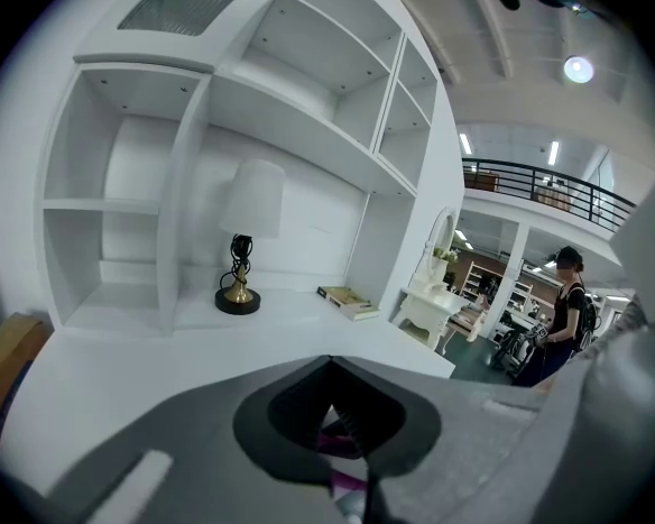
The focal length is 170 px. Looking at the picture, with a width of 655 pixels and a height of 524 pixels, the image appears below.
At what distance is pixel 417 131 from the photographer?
1.838 feet

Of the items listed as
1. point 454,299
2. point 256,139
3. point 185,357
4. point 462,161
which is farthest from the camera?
point 462,161

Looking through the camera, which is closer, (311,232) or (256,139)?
(256,139)

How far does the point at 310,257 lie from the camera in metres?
0.697

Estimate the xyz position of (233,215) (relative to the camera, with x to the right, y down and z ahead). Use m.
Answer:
(-0.201, -0.101, 0.334)

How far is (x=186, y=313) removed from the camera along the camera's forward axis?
32.7cm

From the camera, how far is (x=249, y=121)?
0.337 m

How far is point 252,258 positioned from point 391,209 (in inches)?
22.59

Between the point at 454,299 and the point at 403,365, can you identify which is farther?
the point at 454,299

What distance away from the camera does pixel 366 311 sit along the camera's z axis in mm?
614

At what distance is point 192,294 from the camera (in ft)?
1.331

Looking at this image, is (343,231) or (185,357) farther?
(343,231)

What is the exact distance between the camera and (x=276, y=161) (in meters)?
0.500

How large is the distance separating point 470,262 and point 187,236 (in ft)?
21.928

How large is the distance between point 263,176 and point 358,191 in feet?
1.658

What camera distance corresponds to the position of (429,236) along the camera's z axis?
4.386 ft

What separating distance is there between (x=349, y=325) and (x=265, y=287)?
1.084ft

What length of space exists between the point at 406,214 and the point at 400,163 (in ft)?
0.758

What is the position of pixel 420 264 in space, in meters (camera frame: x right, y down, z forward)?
(0.814, 0.013, 1.383)

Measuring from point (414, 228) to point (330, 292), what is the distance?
825 millimetres

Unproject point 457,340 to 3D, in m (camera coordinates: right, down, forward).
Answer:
(2.231, 1.325, 2.306)

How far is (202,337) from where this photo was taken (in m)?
0.296

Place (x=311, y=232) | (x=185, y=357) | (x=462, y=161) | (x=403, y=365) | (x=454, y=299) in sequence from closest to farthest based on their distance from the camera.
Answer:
(x=185, y=357)
(x=403, y=365)
(x=311, y=232)
(x=454, y=299)
(x=462, y=161)
